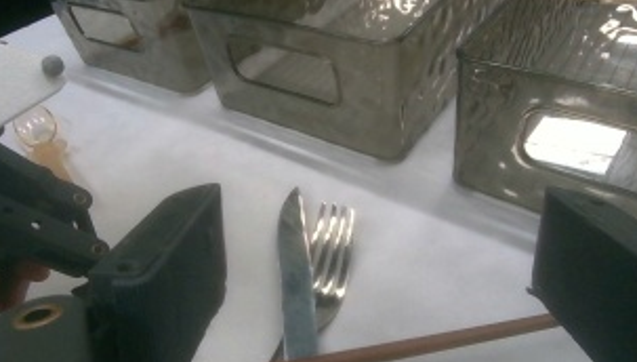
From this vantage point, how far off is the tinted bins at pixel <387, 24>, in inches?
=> 15.3 in
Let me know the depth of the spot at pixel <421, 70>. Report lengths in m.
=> 0.246 m
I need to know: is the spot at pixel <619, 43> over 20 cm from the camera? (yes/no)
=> yes
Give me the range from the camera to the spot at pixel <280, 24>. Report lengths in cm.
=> 24.4 cm
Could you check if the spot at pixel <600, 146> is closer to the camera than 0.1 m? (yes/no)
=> no
